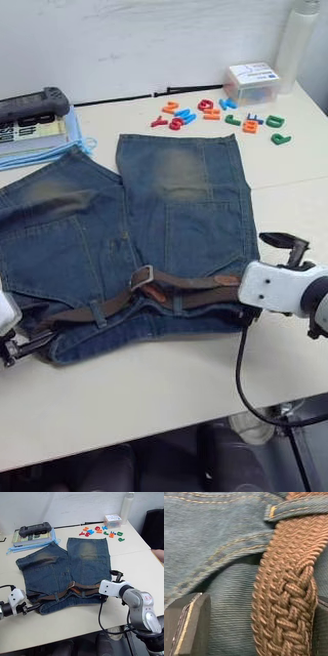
What's nearer the camera in this picture, the surface at (x=211, y=602) or the braided belt near (x=291, y=626)?

the braided belt near (x=291, y=626)

Estimate the camera's range to the surface at (x=235, y=576).

roughly 10.1 centimeters

Estimate depth: the surface at (x=284, y=643).

roughly 7.6 centimeters

Who's closer to the camera, the surface at (x=190, y=617) or the surface at (x=191, y=551)?

the surface at (x=190, y=617)

Guess how far the surface at (x=242, y=627) is from the lens.

roughly 9.1 centimeters

Work out how far the braided belt near (x=291, y=626) is from the surface at (x=191, y=551).

roughly 6.7 centimeters

What's the camera depth reading for the surface at (x=293, y=602)?

roughly 7.9 centimeters

Let me check the distance from the surface at (x=190, y=617) to the surface at (x=235, y=576).

roughly 3.5 centimeters

